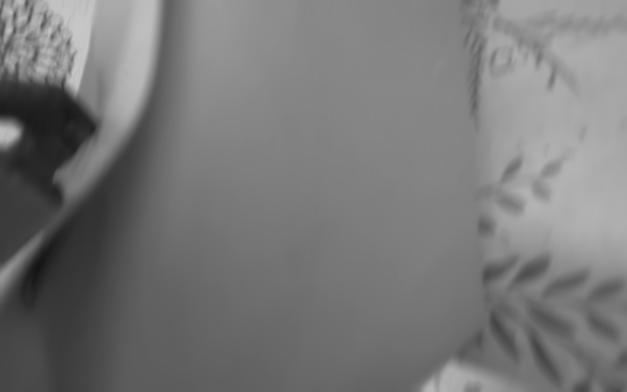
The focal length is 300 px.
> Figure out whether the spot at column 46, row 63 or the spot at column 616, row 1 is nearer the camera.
When the spot at column 616, row 1 and the spot at column 46, row 63 are compared by distance to the camera, the closer is the spot at column 616, row 1.
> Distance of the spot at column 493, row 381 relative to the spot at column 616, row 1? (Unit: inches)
Measured in 3D, the distance from the spot at column 616, row 1 to the spot at column 493, row 381 is 3.4 inches.
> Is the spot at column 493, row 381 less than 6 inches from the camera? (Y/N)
Y
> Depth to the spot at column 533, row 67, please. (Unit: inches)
By my estimate, the spot at column 533, row 67 is 2.7 inches from the camera.
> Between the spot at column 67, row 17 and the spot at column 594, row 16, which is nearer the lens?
For the spot at column 594, row 16 versus the spot at column 67, row 17, closer to the camera is the spot at column 594, row 16.
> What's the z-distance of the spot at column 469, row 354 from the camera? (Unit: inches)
The z-distance from the camera to the spot at column 469, row 354 is 2.9 inches.
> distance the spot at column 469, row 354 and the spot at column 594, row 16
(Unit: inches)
Measured in 3D, the distance from the spot at column 469, row 354 to the spot at column 594, row 16 is 3.2 inches.
